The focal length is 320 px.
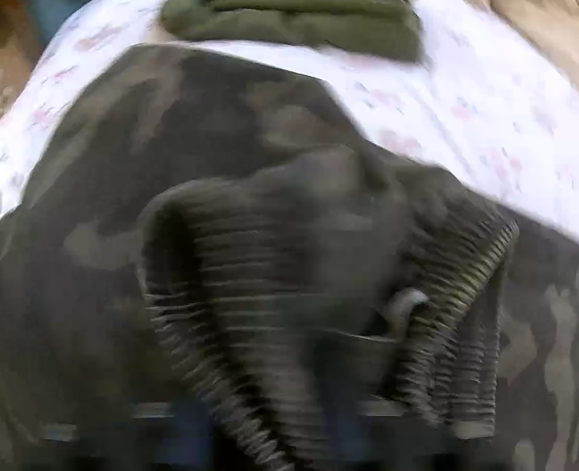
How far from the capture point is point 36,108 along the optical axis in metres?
0.25

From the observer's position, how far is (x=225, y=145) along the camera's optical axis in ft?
0.44

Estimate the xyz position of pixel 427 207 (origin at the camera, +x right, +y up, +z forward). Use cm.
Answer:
(5.9, 1.3, 12.7)

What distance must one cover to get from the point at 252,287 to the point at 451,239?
84mm

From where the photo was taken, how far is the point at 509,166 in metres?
0.23

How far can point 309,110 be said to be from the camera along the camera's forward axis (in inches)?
5.63

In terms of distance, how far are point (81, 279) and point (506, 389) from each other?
22.4 cm

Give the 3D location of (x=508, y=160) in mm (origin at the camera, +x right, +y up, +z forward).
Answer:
(200, 73, 235)

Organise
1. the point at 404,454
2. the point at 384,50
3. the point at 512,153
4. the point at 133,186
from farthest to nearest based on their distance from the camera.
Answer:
the point at 384,50
the point at 512,153
the point at 133,186
the point at 404,454

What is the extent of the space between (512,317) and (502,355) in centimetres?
2.6

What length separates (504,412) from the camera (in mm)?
128

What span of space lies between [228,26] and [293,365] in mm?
359

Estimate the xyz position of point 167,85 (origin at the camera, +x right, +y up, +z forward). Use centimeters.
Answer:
(-6.4, 8.2, 14.9)

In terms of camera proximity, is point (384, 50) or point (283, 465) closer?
point (283, 465)

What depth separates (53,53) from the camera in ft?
0.97

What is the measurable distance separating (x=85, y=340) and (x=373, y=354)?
109mm

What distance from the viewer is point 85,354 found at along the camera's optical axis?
10.0 centimetres

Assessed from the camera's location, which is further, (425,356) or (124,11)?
(124,11)

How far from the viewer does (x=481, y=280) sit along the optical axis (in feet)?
0.36

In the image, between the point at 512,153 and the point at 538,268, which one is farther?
the point at 512,153

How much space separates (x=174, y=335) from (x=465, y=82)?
1.235 ft

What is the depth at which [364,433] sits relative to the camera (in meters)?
0.06

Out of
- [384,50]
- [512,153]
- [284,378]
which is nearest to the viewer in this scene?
[284,378]
